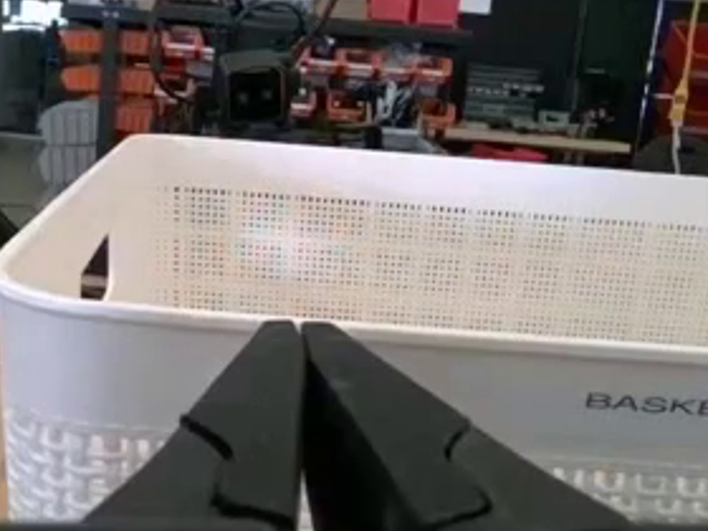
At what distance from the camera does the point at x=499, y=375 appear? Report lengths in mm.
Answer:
144
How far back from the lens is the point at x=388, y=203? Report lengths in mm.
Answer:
425
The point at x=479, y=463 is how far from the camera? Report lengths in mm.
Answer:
70
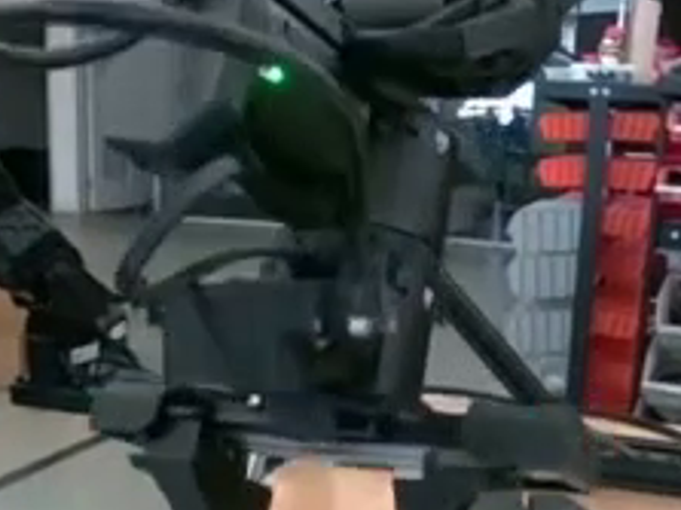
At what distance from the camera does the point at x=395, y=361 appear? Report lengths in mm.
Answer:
333
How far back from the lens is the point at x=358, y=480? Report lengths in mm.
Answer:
699
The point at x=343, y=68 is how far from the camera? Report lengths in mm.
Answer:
361
